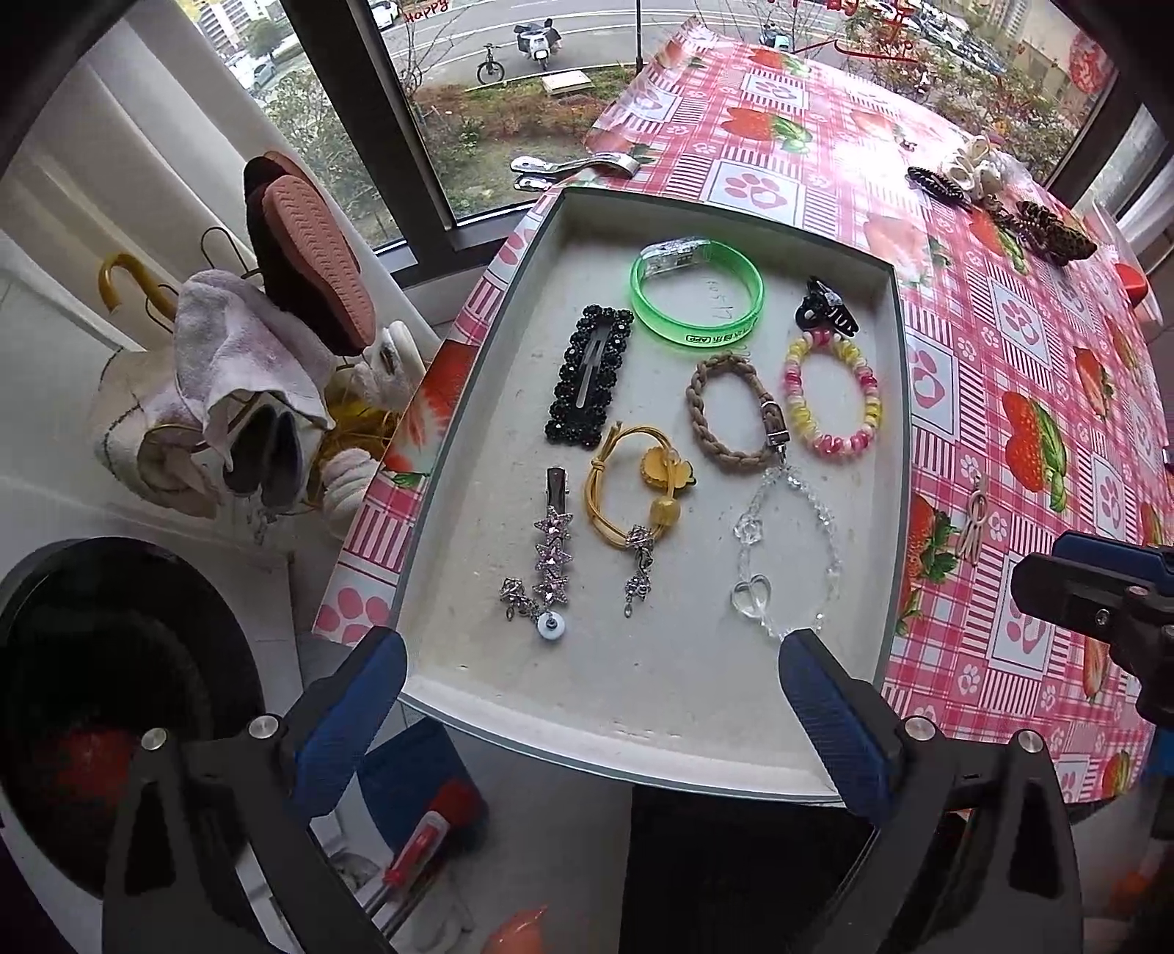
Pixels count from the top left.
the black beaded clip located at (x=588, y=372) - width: 1.1 in
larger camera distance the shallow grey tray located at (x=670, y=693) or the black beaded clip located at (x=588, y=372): the black beaded clip
